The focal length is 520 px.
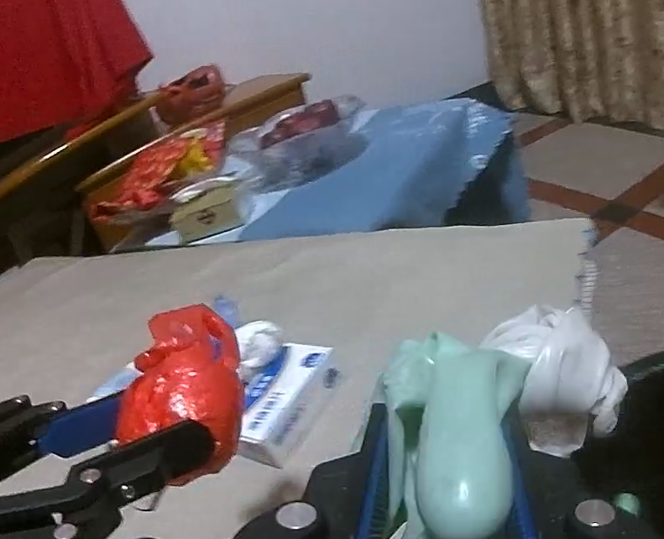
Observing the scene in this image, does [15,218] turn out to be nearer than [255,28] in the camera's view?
Yes

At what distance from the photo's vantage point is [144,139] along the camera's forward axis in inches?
68.10

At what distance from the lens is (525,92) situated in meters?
2.40

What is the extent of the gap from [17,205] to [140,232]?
82.8 cm

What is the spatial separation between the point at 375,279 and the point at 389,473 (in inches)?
17.14

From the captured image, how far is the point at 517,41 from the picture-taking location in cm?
227.2

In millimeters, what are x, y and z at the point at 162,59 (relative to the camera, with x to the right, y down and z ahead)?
(-674, -782, 1776)

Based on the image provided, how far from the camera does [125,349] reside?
0.61m

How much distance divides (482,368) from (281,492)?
0.28 m

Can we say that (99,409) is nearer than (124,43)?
Yes

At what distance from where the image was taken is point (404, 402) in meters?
0.12

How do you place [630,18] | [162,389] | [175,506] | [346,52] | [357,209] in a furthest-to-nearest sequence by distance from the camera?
[346,52] → [630,18] → [357,209] → [175,506] → [162,389]

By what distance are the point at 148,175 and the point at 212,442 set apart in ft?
2.84

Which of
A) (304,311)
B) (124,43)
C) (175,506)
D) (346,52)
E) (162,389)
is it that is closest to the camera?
(162,389)

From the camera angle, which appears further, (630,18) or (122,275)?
(630,18)

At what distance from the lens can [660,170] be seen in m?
1.52

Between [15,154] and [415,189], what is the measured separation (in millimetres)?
1317

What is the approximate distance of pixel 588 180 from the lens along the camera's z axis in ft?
5.31

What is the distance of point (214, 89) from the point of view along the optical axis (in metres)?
1.57

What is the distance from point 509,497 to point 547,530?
0.01 meters

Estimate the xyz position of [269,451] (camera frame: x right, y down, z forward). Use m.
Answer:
(-0.049, 0.129, 0.356)

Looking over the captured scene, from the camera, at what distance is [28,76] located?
4.255 ft

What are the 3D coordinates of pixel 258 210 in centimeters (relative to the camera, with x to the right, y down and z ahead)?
(-12.2, -9.6, 84.2)
